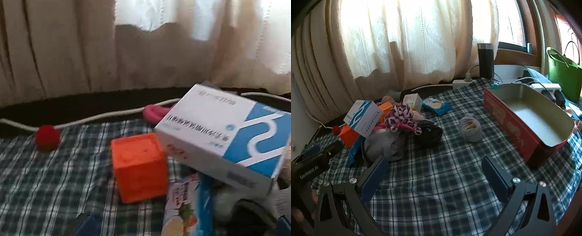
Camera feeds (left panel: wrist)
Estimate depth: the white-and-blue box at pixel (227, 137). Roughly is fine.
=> 6 in
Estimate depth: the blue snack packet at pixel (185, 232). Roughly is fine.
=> 6 in
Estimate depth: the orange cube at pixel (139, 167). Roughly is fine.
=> 8 in
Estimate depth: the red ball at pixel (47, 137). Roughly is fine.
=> 12 in
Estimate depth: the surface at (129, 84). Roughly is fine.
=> 20 in
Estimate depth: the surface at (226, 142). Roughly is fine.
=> 6 in
